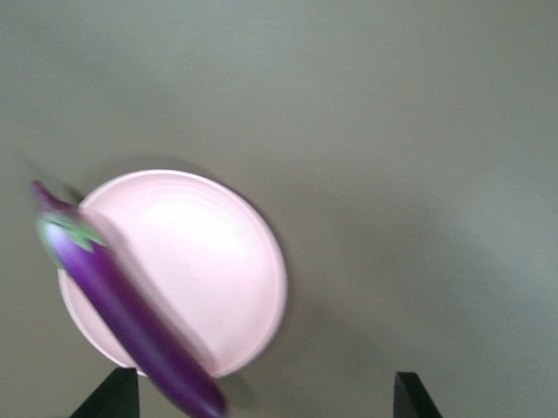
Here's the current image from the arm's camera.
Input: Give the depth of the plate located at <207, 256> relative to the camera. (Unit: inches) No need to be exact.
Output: 15 in.
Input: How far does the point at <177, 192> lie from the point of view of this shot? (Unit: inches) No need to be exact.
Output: 15 in.
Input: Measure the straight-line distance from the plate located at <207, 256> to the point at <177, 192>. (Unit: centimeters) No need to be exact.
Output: 6 cm.
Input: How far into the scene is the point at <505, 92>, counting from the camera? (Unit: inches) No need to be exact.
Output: 14 in.
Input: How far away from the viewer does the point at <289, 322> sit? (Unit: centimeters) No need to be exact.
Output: 40 cm.
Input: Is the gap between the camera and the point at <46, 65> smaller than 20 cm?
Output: No.
